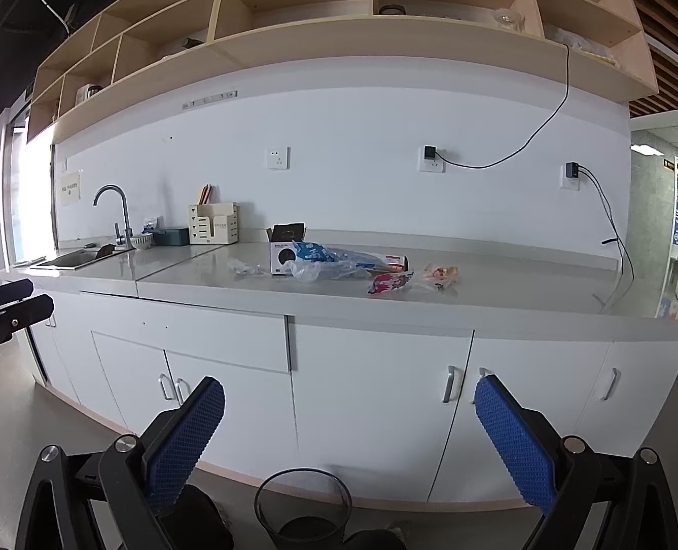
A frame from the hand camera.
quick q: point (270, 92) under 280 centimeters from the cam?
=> Yes
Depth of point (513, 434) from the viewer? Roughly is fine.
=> 7 centimeters
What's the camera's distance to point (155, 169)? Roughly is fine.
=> 132 centimeters
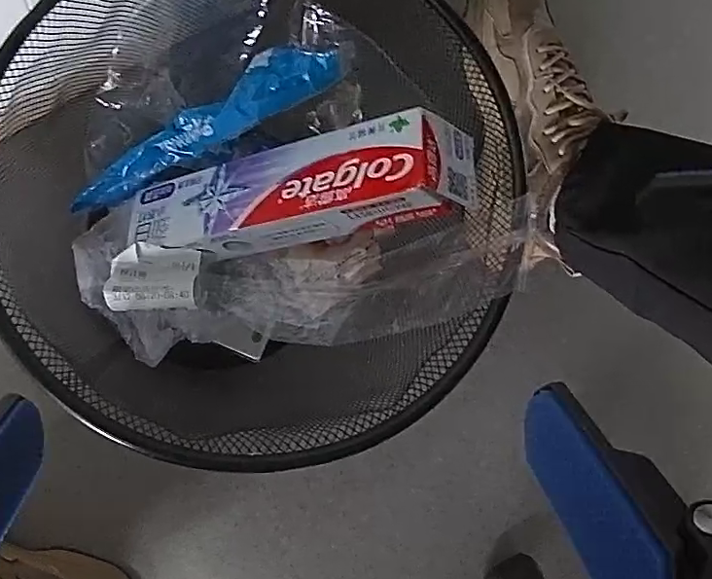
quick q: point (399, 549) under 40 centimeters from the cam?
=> No
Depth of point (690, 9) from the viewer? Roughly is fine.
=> 74 centimeters
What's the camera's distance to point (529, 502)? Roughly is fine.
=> 62 centimeters
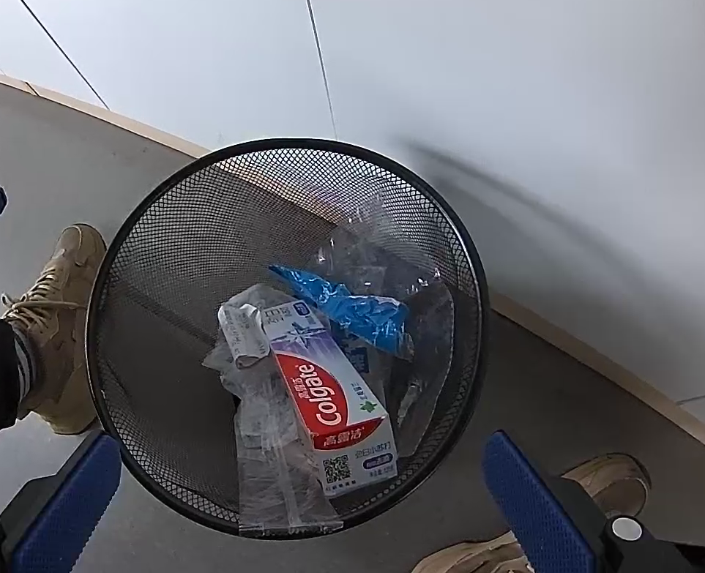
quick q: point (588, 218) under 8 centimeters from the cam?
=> No
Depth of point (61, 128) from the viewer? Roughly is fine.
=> 69 centimeters
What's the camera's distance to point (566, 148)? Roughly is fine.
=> 16 centimeters
